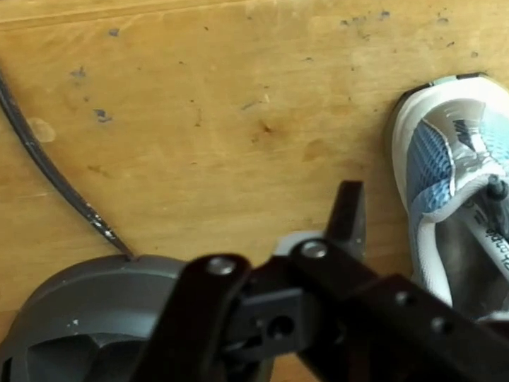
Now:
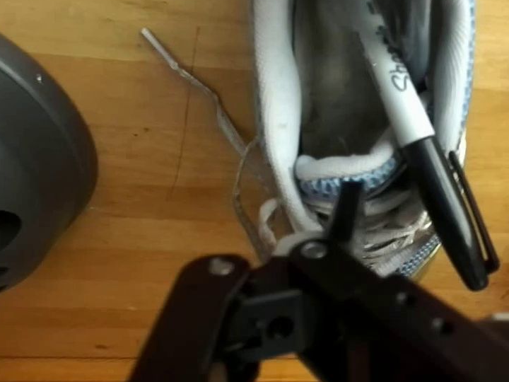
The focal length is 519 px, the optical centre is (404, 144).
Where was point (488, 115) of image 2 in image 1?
out of view
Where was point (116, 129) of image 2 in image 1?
hidden
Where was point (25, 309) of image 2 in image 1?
out of view
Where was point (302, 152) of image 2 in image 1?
hidden
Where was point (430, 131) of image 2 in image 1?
out of view
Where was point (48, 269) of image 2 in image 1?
out of view
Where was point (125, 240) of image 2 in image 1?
out of view
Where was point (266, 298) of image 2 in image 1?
on the gripper
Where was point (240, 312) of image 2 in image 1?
on the gripper
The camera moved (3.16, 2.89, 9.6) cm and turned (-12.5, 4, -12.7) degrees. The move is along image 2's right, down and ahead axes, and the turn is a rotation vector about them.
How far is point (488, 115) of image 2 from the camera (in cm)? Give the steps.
In image 1: out of view, so can't triangulate
Depth by eye ≈ 29.5 cm
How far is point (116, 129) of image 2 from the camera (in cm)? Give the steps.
In image 1: hidden, so can't triangulate
Depth by eye ≈ 28.6 cm
